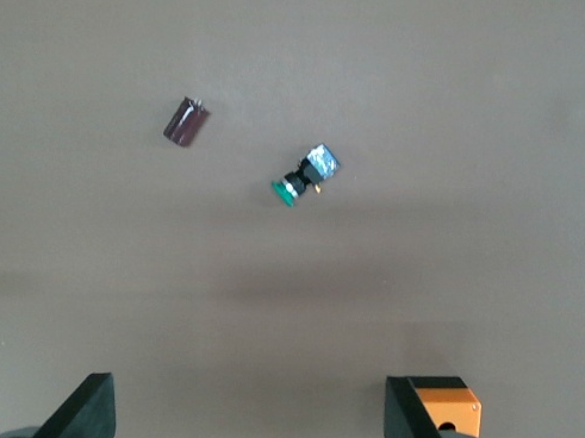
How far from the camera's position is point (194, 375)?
0.601m

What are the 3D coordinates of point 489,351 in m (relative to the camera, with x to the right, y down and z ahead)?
(0.254, 0.172, 0.598)

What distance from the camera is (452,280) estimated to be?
0.581m

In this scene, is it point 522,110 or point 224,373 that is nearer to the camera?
point 522,110

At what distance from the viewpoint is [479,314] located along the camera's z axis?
0.589m

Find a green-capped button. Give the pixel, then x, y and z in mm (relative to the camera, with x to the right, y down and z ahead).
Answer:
(303, 177), at (12, -48, 538)

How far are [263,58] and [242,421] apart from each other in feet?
1.528

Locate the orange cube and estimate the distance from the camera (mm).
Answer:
(446, 400), 550 mm

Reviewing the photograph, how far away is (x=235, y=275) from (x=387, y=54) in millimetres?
322

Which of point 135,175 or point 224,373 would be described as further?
point 224,373

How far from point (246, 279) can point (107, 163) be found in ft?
0.723

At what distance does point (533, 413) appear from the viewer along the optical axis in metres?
0.613

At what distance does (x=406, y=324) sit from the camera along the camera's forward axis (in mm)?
591

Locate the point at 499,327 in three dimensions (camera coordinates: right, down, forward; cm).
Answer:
(26.5, 14.0, 59.2)

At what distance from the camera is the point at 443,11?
527mm

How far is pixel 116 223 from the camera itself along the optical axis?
567 mm

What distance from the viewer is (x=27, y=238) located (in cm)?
57.0

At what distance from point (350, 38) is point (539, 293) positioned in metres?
0.392

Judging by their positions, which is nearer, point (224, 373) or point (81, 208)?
point (81, 208)
